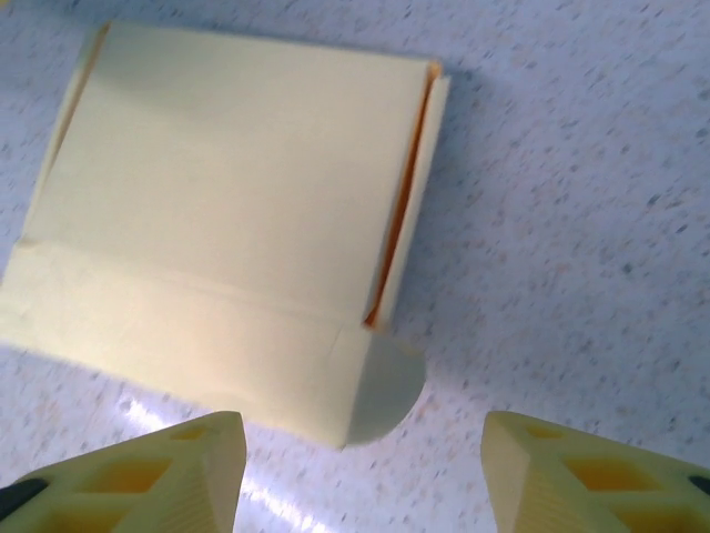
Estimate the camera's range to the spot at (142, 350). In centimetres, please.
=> 16 cm.
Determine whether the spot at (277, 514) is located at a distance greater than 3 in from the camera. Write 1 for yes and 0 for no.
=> 1
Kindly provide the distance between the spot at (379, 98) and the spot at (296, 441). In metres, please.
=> 0.15 m.
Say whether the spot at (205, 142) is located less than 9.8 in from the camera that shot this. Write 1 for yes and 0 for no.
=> 1
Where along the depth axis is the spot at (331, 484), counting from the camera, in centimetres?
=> 19 cm.
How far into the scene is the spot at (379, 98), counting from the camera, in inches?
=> 6 in.
